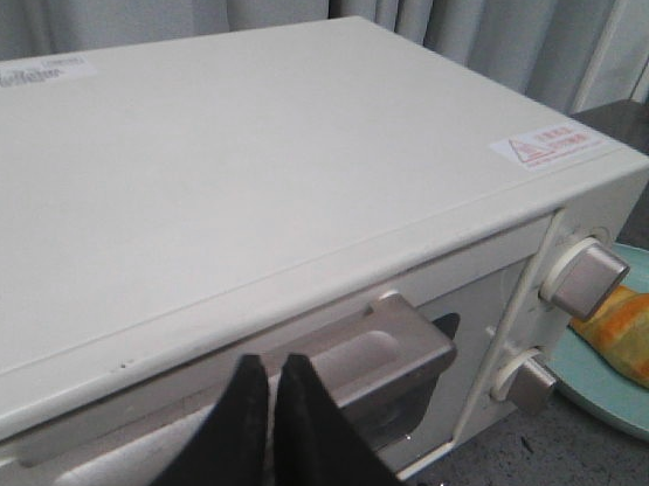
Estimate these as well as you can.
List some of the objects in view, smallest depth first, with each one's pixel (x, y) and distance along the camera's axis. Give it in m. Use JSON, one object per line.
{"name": "light blue plate", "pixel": [587, 380], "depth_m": 0.403}
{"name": "orange food", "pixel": [619, 331], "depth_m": 0.408}

